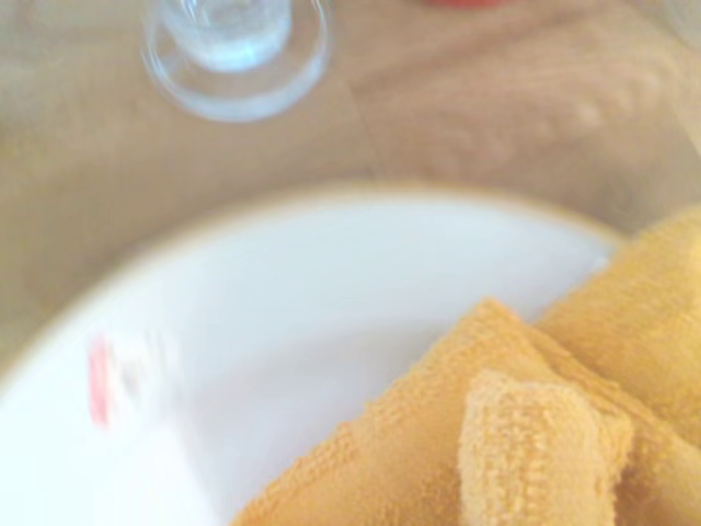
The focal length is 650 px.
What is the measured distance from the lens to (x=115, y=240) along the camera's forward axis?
223 millimetres

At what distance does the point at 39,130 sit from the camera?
23.6 cm

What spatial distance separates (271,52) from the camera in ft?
0.733

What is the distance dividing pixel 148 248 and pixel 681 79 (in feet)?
0.634

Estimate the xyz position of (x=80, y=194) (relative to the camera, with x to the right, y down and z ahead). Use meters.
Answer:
(-0.096, -0.025, 0.228)

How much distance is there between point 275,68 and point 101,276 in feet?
0.305

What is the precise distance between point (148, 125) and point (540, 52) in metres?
0.143

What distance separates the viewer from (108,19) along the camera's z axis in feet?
0.819

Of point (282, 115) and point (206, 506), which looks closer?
point (206, 506)

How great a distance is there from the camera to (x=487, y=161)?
226 millimetres

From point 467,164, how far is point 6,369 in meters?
0.164

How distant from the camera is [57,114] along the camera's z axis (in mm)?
238

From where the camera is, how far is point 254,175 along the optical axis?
228 mm

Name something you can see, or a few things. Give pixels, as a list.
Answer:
- glass (236,49)

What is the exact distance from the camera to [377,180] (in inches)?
8.88

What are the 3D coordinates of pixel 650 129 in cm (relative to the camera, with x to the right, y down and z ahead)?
(9.9, -4.7, 22.7)

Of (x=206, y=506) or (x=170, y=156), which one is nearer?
(x=206, y=506)
